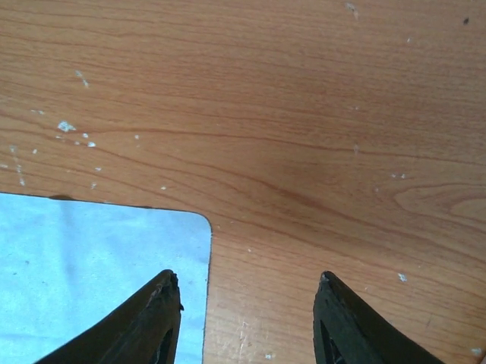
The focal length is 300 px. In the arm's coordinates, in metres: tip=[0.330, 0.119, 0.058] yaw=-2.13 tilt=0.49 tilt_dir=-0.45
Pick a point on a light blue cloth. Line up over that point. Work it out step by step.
Light blue cloth: at (74, 258)
Going straight down, the gripper lands at: (254, 247)
Error right in the image ≈ -0.091 m
Error up in the image ≈ -0.007 m
Image right, in the arm's axes = (cos(yaw), sin(yaw)) = (cos(-2.13), sin(-2.13)) = (-0.531, -0.848)
Image up, in the arm's axes = (-sin(yaw), cos(yaw)) = (0.848, -0.531)
Move = error right × image right + error up × image up = -0.091 × (-0.531, -0.848) + (-0.007) × (0.848, -0.531) = (0.042, 0.081) m
New position = tip + move = (0.330, 0.119) + (0.042, 0.081) = (0.372, 0.200) m
Length of the move = √(0.042² + 0.081²) = 0.091 m
Lined up before moving (within 0.02 m)? 0.091 ≥ 0.02, so no
